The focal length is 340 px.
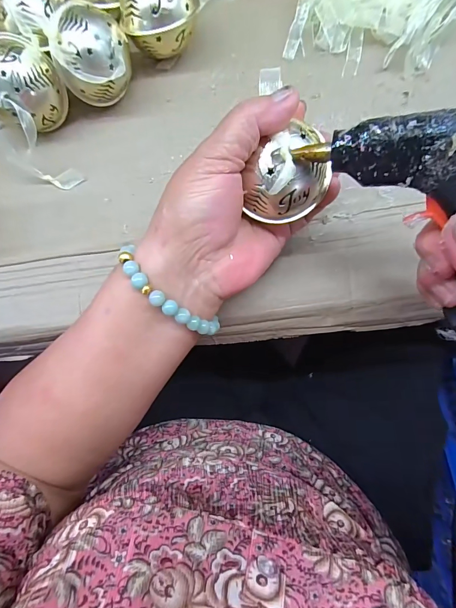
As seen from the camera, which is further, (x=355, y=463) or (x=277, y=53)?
(x=355, y=463)

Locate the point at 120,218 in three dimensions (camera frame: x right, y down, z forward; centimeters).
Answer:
(-8.6, -6.8, 27.2)

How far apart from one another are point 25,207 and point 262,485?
0.285 m

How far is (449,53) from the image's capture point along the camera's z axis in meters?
0.285

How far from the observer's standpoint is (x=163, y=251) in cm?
18.7

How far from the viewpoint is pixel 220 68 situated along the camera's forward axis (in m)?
0.289

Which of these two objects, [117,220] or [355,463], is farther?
[355,463]

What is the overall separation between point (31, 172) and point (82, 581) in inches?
10.73

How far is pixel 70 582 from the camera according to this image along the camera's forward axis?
5.80 inches

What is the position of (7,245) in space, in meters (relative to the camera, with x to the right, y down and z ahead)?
(-0.173, -0.045, 0.264)

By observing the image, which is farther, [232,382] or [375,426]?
[232,382]

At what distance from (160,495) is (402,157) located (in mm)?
224

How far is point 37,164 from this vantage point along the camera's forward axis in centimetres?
26.5

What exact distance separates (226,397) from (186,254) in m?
0.305

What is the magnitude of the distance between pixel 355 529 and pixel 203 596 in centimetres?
14.2

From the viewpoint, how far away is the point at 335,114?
11.00 inches

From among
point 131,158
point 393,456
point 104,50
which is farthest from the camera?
point 393,456

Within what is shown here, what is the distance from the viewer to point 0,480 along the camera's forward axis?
0.682 ft

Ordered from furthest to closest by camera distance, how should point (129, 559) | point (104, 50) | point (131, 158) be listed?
point (131, 158) → point (104, 50) → point (129, 559)

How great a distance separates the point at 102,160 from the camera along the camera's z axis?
27.9 centimetres

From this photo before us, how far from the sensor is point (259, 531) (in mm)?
194

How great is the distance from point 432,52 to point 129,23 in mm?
235

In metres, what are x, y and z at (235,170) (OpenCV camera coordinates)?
(0.004, -0.071, 0.185)
